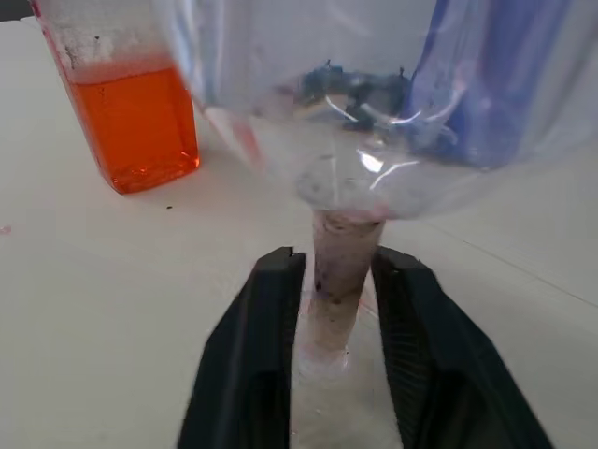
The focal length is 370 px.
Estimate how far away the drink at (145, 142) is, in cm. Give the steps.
Physical span ≈ 6.1 cm
Endpoints: (124, 78), (159, 183)
Span in the image = √((159 - 124)² + (183 - 78)²) = 111 px
Depth = focal length · physical span / span in the image = 370 · 6.1 / 111 = 20.3 cm
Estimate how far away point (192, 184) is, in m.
0.223
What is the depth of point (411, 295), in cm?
7.1
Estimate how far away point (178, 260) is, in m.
0.176
